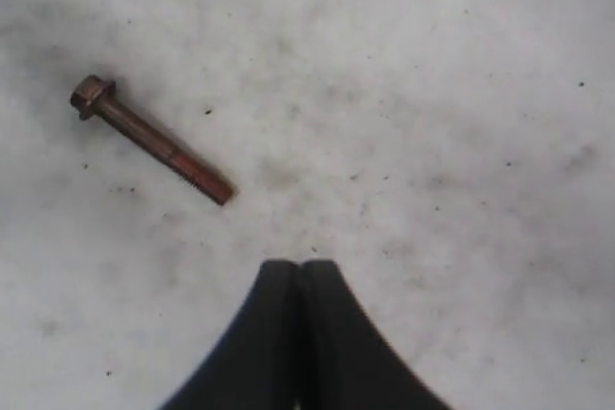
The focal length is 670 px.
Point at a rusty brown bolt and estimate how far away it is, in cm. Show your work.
Location: (153, 139)
Edge pixels: (76, 86), (232, 184)
Span in the image = sqrt((232 - 76)^2 + (184 - 86)^2) = 184 px
Actual span: about 7.4 cm
Distance from the camera = focal length * actual span / span in the image = 670 * 7.4 / 184 = 26.9 cm
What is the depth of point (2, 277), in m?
0.313
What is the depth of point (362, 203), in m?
0.268
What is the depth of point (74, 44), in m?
0.278
